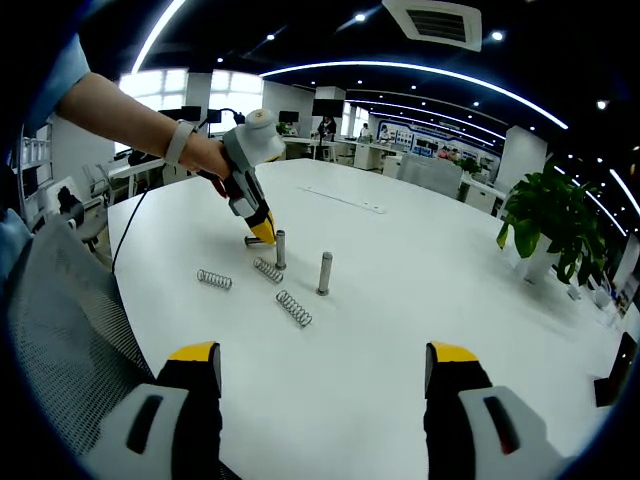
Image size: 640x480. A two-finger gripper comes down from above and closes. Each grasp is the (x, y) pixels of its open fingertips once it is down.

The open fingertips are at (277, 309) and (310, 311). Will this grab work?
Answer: No

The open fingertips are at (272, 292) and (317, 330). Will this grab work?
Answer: Yes

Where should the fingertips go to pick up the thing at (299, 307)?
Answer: [[281, 316], [304, 303]]

